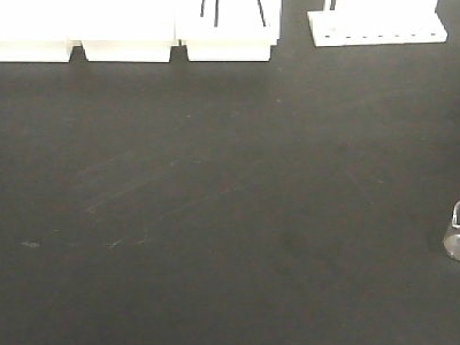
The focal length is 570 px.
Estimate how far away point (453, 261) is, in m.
0.650
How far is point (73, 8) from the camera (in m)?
0.854
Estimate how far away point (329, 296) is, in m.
0.618
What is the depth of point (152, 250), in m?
0.657
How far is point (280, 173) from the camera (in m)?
0.742
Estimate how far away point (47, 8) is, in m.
0.990
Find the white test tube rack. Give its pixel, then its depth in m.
(359, 17), 0.938 m
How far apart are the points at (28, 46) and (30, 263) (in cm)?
40.4
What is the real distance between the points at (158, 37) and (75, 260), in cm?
38.9
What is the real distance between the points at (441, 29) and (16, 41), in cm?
68.7
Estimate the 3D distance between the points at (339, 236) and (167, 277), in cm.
20.8
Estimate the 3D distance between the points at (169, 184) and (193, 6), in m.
0.450
